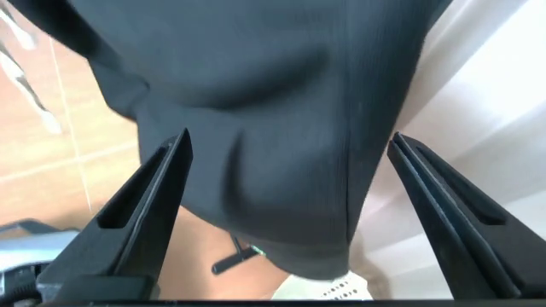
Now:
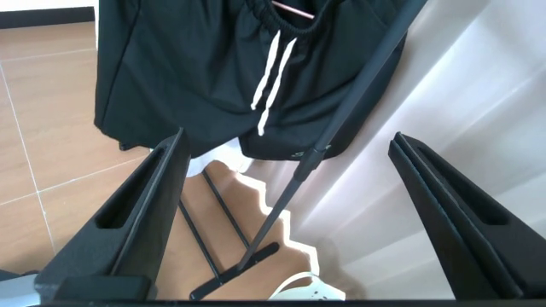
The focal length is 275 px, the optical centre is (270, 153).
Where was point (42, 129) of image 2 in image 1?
[84, 100]
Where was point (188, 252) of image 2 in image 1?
[212, 226]
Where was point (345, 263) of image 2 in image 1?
[369, 251]
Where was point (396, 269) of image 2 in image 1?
[424, 261]
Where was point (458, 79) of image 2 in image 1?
[518, 51]
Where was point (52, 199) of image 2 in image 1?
[90, 165]
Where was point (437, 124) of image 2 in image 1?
[486, 103]
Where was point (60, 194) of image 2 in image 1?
[97, 161]
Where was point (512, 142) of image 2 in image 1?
out of view
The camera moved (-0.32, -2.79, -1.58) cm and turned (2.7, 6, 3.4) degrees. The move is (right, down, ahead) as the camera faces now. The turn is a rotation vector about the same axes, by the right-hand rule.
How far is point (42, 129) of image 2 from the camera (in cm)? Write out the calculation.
In image 1: (84, 100)
Lens distortion: small
With the camera's turn undone = (84, 100) rotated by (-2.7, -6, -3.4) degrees = (38, 122)
Shift in y = 122 - 129 = -7 px, too small to triangulate
Depth: about 120.7 cm
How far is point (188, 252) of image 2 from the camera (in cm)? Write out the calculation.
In image 1: (212, 226)
Lens distortion: small
With the camera's turn undone = (212, 226) rotated by (-2.7, -6, -3.4) degrees = (185, 247)
Shift in y = 247 - 252 = -5 px, too small to triangulate
Depth: about 107.3 cm
